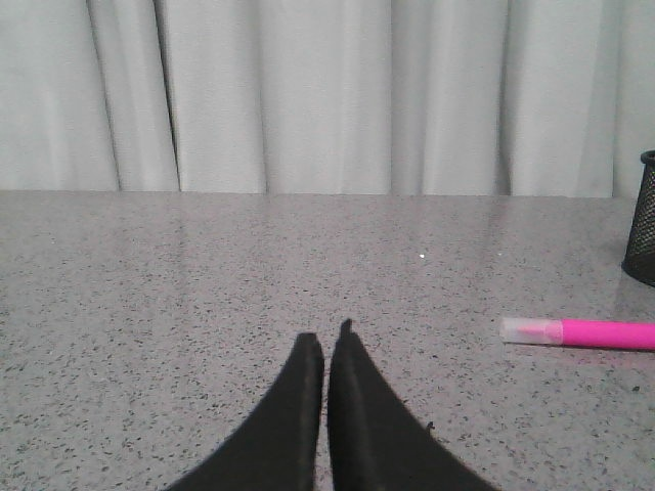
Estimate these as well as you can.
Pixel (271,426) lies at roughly 7.5 cm from the camera.
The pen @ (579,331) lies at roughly 31.4 cm from the camera.
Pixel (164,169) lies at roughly 61.9 cm from the camera.
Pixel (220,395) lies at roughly 26.8 cm from the camera.
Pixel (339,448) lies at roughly 9.1 cm from the camera.
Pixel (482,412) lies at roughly 25.9 cm from the camera.
